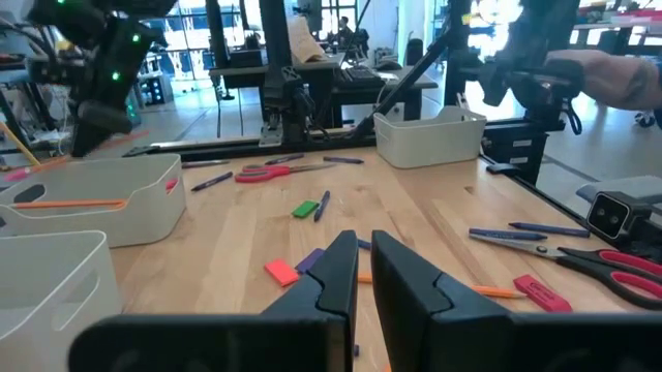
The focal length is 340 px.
[request] Which is nearer to the fingertips of the gripper, the green eraser located at (306, 208) or the red eraser located at (550, 301)?
[reply] the red eraser
[request] How much space is there between your fingertips and the dark blue pen located at (580, 233)?
[reply] 414 millimetres
